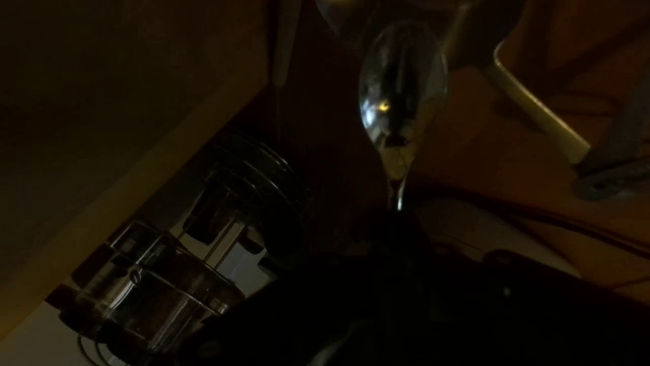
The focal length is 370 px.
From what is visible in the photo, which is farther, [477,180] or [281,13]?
[477,180]

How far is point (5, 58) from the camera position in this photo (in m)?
0.123

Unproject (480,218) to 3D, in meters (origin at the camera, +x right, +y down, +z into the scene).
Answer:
(0.114, 0.025, 0.279)

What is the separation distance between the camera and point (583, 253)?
10.56 inches

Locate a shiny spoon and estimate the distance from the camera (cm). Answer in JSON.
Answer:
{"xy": [403, 87], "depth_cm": 13.9}

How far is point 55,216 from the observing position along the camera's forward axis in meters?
0.187

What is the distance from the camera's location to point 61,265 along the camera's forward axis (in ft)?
0.703

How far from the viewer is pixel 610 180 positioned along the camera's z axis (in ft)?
0.547

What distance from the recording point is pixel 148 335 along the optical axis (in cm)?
31.2

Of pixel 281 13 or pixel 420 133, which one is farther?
pixel 281 13

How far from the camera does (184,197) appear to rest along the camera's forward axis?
1.554 ft

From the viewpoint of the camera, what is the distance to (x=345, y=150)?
1.105ft

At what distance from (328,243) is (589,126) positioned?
1.324 feet

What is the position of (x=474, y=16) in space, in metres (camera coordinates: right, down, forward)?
(0.056, -0.064, 0.142)

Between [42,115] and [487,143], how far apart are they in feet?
0.769

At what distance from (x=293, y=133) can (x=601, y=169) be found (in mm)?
256

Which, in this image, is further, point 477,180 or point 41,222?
point 477,180

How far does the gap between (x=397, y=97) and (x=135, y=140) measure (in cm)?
14.7
